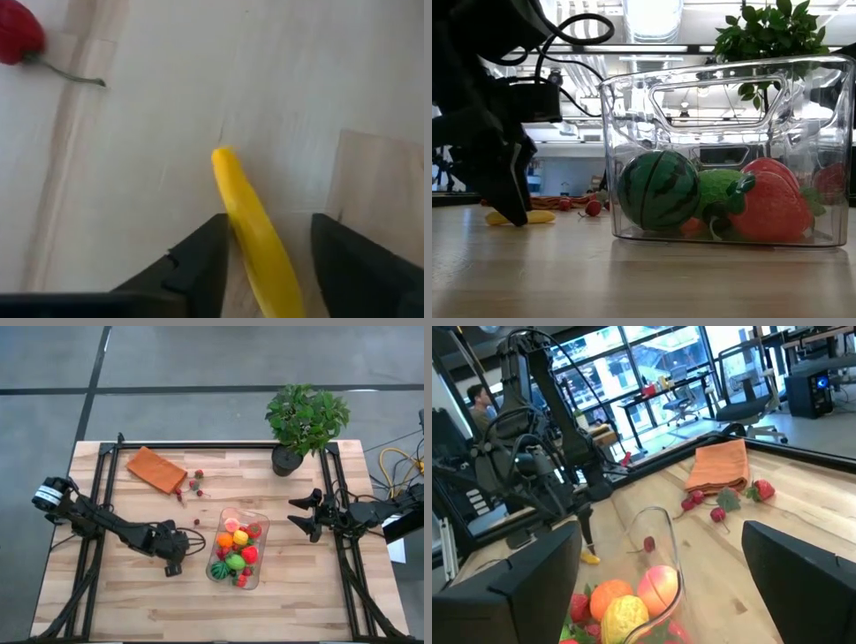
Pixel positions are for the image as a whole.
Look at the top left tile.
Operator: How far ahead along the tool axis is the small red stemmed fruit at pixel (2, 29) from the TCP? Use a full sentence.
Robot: Projected onto the approach axis, the distance from the fingertips to the small red stemmed fruit at pixel (2, 29) comes to 1.9 centimetres.
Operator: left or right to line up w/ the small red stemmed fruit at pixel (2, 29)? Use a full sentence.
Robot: The small red stemmed fruit at pixel (2, 29) is positioned to the gripper's left.
